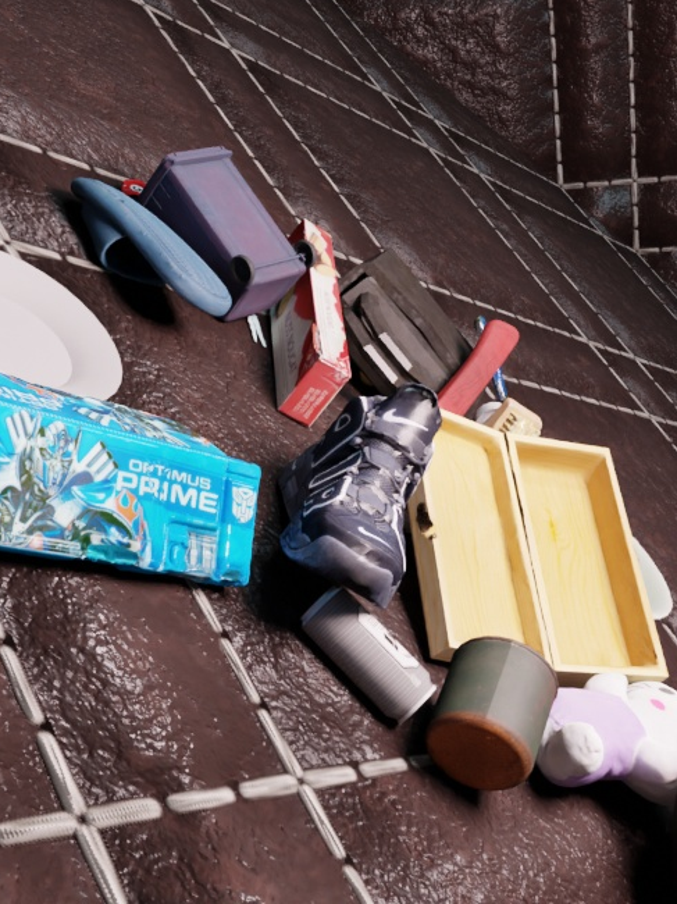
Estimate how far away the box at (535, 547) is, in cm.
116.4
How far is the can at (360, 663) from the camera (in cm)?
94.3
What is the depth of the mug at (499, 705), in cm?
94.9
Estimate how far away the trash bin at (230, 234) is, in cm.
125.2
